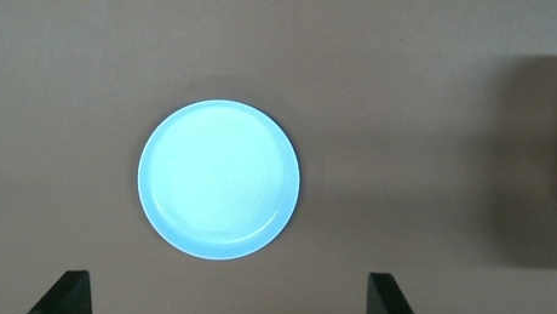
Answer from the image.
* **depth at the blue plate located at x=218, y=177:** 55.1 cm
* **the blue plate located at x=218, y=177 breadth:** 18.6 cm
